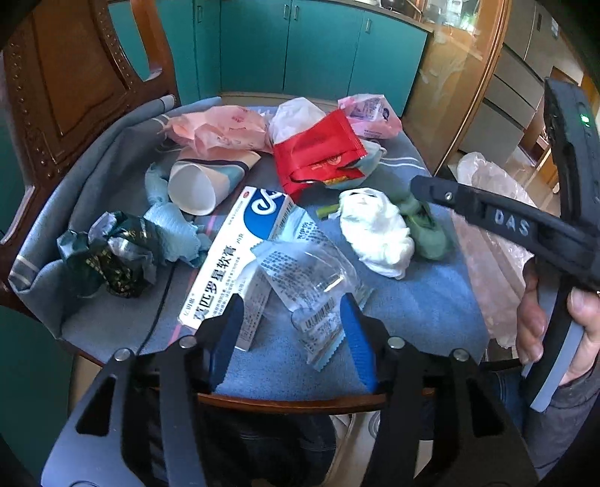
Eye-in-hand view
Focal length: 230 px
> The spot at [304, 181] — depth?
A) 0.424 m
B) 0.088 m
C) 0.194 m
C
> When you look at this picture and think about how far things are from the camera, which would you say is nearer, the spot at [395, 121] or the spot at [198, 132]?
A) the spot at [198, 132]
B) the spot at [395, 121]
A
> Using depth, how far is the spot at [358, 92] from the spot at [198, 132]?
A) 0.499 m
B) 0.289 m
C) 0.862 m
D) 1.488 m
D
